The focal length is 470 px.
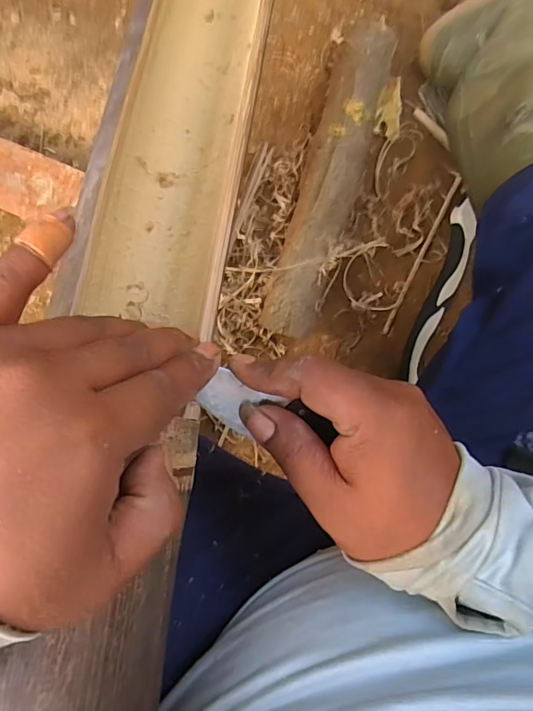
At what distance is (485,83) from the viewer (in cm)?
58.2

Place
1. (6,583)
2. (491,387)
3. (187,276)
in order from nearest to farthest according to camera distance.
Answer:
(6,583) < (187,276) < (491,387)

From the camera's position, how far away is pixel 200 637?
0.860ft

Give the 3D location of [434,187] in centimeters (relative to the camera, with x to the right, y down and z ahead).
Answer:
(24.7, -24.7, 68.7)

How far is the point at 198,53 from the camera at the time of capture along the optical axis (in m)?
0.33

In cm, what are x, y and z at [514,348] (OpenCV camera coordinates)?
(21.5, -0.6, 40.5)

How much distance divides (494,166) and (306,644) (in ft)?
1.72

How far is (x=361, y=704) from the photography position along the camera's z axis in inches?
7.22

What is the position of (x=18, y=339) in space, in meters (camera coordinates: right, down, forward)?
(-0.085, -0.005, 0.159)

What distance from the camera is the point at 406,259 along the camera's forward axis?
2.296ft

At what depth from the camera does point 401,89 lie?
682 millimetres

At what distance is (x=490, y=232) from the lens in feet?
1.61

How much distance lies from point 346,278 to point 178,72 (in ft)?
1.33

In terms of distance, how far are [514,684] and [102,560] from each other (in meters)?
0.16

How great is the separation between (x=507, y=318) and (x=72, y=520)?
410mm

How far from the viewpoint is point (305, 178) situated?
638mm

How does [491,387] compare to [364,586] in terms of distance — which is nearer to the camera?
[364,586]

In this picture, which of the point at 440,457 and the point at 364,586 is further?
the point at 364,586

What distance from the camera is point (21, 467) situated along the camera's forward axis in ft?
0.44

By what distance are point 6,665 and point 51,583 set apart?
0.208 ft

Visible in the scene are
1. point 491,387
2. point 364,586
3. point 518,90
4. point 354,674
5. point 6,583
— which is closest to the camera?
point 6,583

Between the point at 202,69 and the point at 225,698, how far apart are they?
1.237 ft

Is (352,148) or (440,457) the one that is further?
(352,148)
